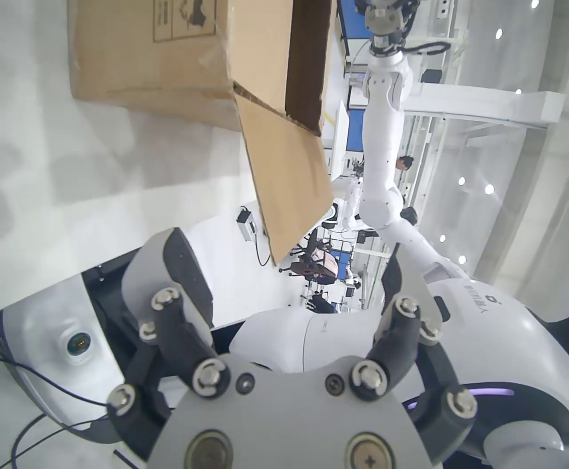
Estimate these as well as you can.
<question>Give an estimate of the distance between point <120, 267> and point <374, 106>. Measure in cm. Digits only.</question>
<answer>87</answer>
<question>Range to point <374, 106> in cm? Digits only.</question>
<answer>48</answer>
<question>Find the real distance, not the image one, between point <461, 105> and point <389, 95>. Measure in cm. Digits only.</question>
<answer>619</answer>
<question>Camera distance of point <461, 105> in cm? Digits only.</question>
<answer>461</answer>
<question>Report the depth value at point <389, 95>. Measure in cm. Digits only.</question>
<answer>46</answer>
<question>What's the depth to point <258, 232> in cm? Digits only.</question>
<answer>209</answer>
